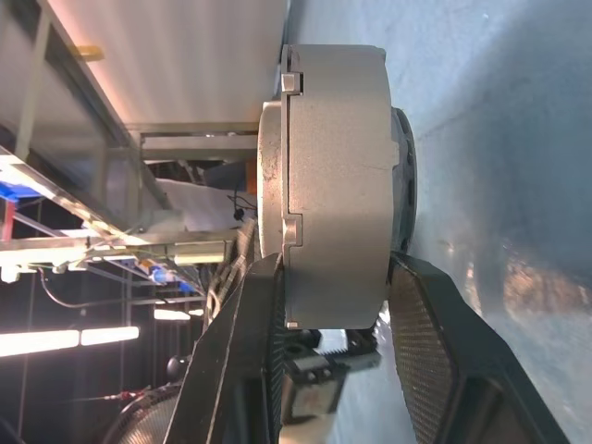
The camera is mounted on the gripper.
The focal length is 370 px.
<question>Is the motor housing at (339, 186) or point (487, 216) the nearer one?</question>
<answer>The motor housing at (339, 186), by the look of it.</answer>
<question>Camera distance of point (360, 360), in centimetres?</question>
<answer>Its depth is about 20.4 cm.</answer>
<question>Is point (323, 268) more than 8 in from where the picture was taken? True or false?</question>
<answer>False.</answer>
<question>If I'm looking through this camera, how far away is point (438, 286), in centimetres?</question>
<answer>Maybe 7.5 cm.</answer>
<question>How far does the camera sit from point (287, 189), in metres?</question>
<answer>Depth: 0.087 m.</answer>
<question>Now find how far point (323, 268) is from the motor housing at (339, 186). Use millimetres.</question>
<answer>Approximately 20 mm.</answer>
